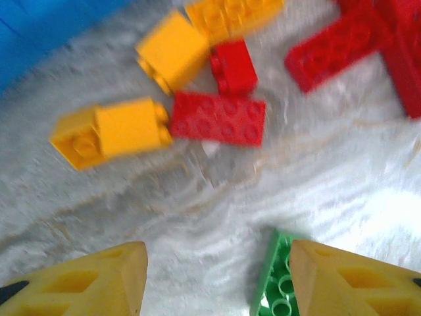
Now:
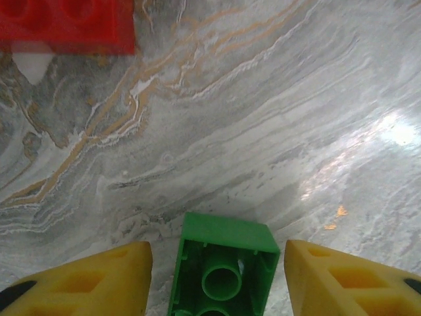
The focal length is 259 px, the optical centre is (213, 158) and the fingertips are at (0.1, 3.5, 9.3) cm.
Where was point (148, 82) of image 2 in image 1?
[262, 161]
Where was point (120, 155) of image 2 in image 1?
[243, 194]
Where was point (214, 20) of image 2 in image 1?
[296, 137]
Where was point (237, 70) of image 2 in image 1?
[305, 159]
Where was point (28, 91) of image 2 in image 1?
[205, 159]
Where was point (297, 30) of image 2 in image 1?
[334, 145]
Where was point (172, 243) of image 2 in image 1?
[262, 245]
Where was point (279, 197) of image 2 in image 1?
[322, 227]
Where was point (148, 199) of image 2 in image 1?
[253, 219]
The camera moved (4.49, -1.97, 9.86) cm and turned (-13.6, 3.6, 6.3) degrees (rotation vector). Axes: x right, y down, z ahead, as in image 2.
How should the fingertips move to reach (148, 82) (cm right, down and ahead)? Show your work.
In image 1: (262, 161)
Lens distortion: small
Corrected for the turn = (262, 161) rotated by (13.6, -3.6, -6.3) degrees = (243, 94)
Parallax in x = 243 − 148 = 95 px
Pixels from centre = 243 − 213 = 30 px
Depth = (focal length × move right − pixels from centre × move ahead) / parallax = (259 × 4.49 − 30 × 9.86) / 95 = (1162.91 − 295.8) / 95 = 867.11 / 95 = 9.1 cm
Right of the camera = (x − centre x) × depth / focal length = (148 − 213) × 9.1 / 259 = -2.3 cm
Down from the camera = (y − centre y) × depth / focal length = (82 − 158) × 9.1 / 259 = -2.7 cm
From the fingertips = (right, down, depth) − fingertips = (-2.3, -2.7, 9.1) − (0.1, 3.5, 9.3) = (-2.4, -6.2, -0.2) cm
Between the fingers? no
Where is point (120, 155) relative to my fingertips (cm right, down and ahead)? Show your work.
In image 1: (243, 194)
Lens distortion: small
Corrected for the turn = (243, 194) rotated by (13.6, -3.6, -6.3) degrees = (227, 130)
Parallax in x = 227 − 120 = 107 px
Pixels from centre = 227 − 213 = 14 px
Depth = (focal length × move right − pixels from centre × move ahead) / parallax = (259 × 4.49 − 14 × 9.86) / 107 = (1162.91 − 138.04) / 107 = 1024.87 / 107 = 9.6 cm
Right of the camera = (x − centre x) × depth / focal length = (120 − 213) × 9.6 / 259 = -3.4 cm
Down from the camera = (y − centre y) × depth / focal length = (155 − 158) × 9.6 / 259 = -0.1 cm
From the fingertips = (right, down, depth) − fingertips = (-3.4, -0.1, 9.6) − (0.1, 3.5, 9.3) = (-3.5, -3.6, 0.3) cm
Between the fingers? no
